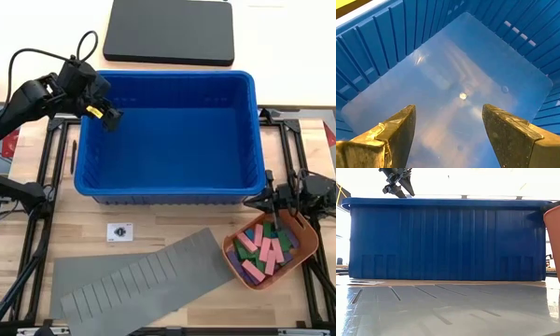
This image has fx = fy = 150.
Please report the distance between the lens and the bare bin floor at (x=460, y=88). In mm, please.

356

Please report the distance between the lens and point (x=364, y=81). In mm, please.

296

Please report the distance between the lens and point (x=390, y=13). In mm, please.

228

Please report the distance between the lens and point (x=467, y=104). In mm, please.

345

